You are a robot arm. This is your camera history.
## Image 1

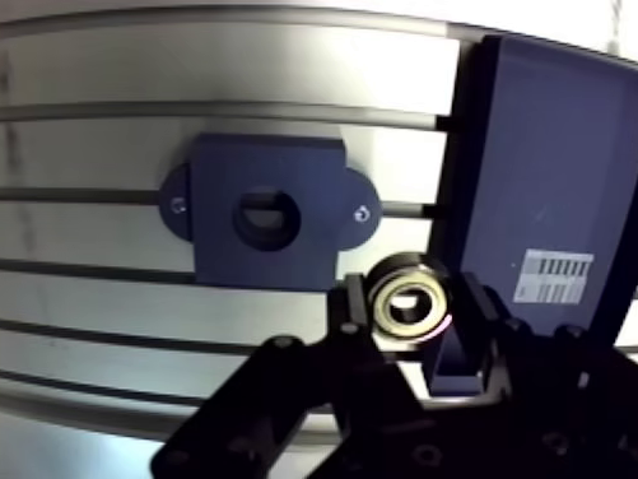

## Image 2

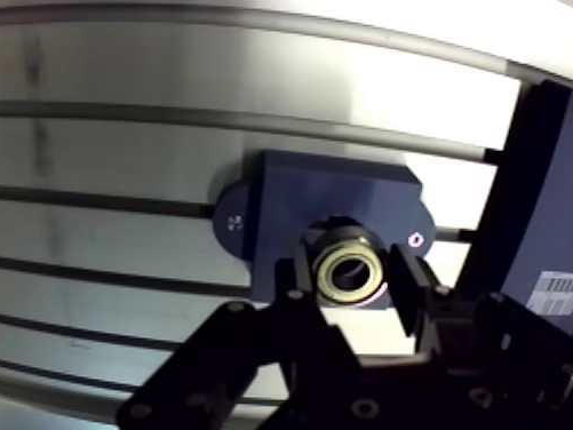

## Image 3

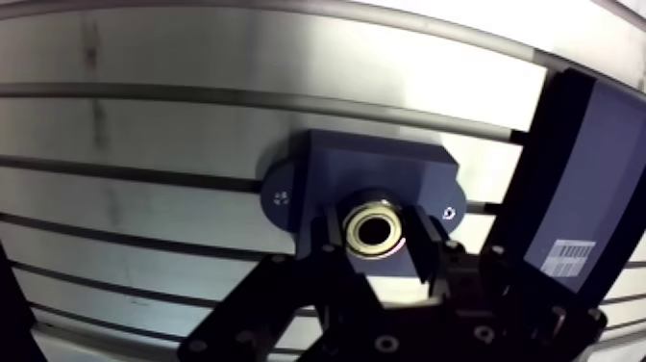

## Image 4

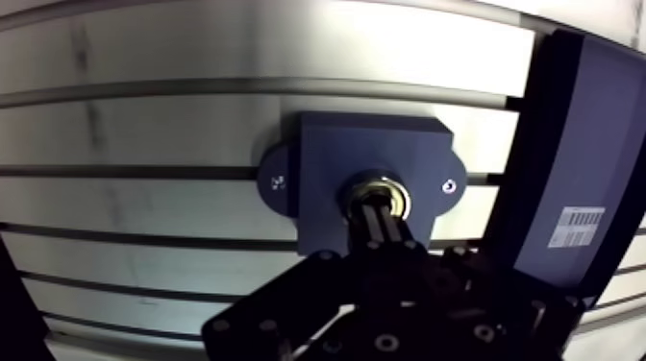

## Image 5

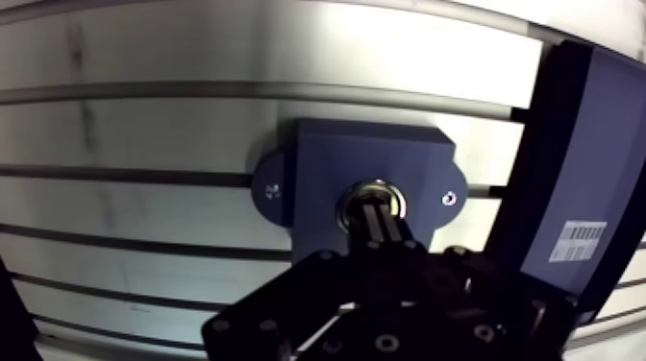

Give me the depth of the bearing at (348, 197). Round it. 7 inches.
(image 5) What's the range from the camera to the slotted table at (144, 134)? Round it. 7 inches.
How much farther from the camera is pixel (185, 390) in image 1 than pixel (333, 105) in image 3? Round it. 5 inches.
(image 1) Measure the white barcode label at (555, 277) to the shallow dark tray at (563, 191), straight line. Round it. 2 inches.
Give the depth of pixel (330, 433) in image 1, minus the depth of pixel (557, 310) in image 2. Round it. 3 inches.
